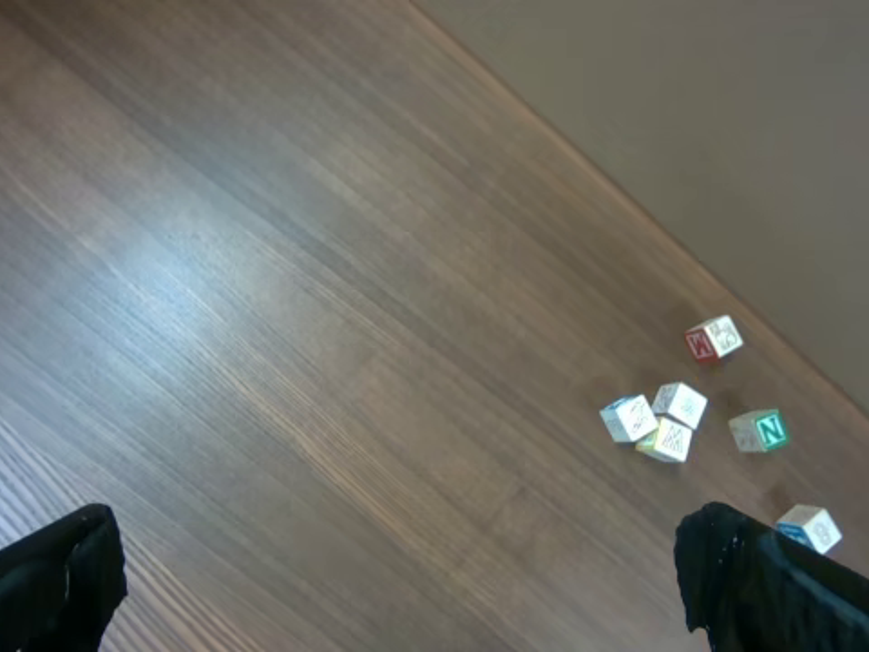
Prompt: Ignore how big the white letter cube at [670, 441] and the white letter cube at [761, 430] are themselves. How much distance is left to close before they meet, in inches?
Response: ~2.6 inches

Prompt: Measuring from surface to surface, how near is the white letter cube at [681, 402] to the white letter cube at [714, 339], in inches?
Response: ~1.6 inches

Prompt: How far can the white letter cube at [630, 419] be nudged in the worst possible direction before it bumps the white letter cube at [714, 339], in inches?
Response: ~3.3 inches

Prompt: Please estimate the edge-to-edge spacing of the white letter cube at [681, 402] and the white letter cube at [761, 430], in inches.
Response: ~1.9 inches

